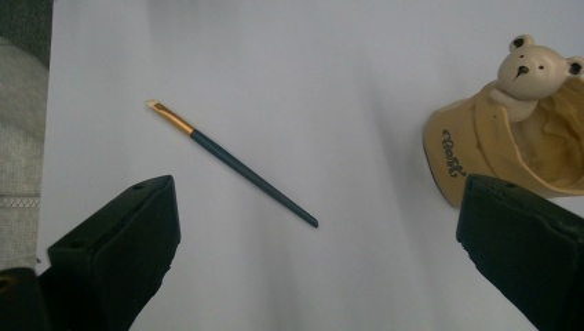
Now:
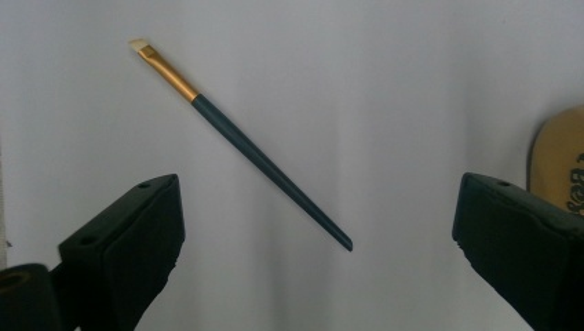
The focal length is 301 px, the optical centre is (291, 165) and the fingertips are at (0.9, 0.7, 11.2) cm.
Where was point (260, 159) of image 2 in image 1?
[242, 167]
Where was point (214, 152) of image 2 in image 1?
[206, 168]
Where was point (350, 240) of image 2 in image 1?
[316, 220]
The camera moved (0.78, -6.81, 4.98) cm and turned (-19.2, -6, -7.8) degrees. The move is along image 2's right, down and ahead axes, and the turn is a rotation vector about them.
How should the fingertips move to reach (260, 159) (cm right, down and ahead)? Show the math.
Match in image 1: (242, 167)
Lens distortion: small
With the camera's turn undone = (242, 167) rotated by (19.2, 6, 7.8) degrees = (280, 58)
Disparity in y = 58 - 159 = -101 px
Pixels from centre = 58 - 165 = -107 px
Depth = (focal length * move down - pixels from centre * move ahead) / disparity = (301 * (-6.81) - (-107) * 4.98) / (-101) = (-2049.81 - (-532.86)) / (-101) = -1516.95 / (-101) = 15.0 cm
Right of the camera = (x - centre x) * depth / focal length = (260 - 291) * 15.0 / 301 = -1.5 cm
Down from the camera = (y - centre y) * depth / focal length = (159 - 165) * 15.0 / 301 = -0.3 cm
From the fingertips = (right, down, depth) - fingertips = (-1.5, -0.3, 15.0) - (0.9, 0.7, 11.2) = (-2.4, -1.0, 3.8) cm
If I closed now, would that point be between the fingertips? no
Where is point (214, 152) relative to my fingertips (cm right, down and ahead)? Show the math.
Match in image 1: (206, 168)
Lens distortion: small
With the camera's turn undone = (206, 168) rotated by (19.2, 6, 7.8) degrees = (243, 55)
Disparity in y = 55 - 152 = -97 px
Pixels from centre = 55 - 165 = -110 px
Depth = (focal length * move down - pixels from centre * move ahead) / disparity = (301 * (-6.81) - (-110) * 4.98) / (-97) = (-2049.81 - (-547.8)) / (-97) = -1502.01 / (-97) = 15.5 cm
Right of the camera = (x - centre x) * depth / focal length = (214 - 291) * 15.5 / 301 = -4.0 cm
Down from the camera = (y - centre y) * depth / focal length = (152 - 165) * 15.5 / 301 = -0.7 cm
From the fingertips = (right, down, depth) - fingertips = (-4.0, -0.7, 15.5) - (0.9, 0.7, 11.2) = (-4.9, -1.4, 4.3) cm
If I closed now, would that point be between the fingertips? no
